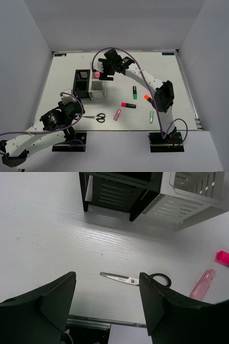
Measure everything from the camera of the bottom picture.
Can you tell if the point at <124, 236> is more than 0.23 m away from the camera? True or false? True
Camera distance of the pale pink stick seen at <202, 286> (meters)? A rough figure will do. I'd estimate 0.32 m.
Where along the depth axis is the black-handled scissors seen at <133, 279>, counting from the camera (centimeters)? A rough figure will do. 31 cm from the camera.
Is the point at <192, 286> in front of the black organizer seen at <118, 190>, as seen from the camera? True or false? False
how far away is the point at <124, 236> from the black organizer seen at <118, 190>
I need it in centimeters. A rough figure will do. My estimate is 11 cm.
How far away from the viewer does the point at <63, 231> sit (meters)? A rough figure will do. 0.29 m from the camera.
